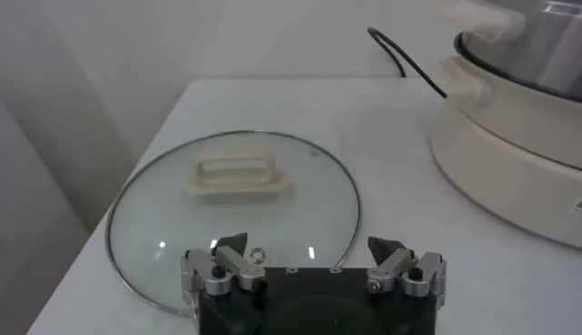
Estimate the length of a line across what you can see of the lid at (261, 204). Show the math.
Real size: about 27.9 cm
Opposite edges: (109, 253), (349, 176)
Apparent size = sqrt((349 - 109)^2 + (253 - 176)^2) = 252 px
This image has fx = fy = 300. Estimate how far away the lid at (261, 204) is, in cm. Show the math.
Distance from the camera = focal length * real size / apparent size = 300 * 27.9 / 252 = 33.2 cm
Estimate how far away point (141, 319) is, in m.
0.245
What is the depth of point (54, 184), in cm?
61.1
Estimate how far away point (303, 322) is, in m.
0.125
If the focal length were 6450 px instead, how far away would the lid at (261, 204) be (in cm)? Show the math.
Distance from the camera = focal length * real size / apparent size = 6450 * 27.9 / 252 = 714.1 cm
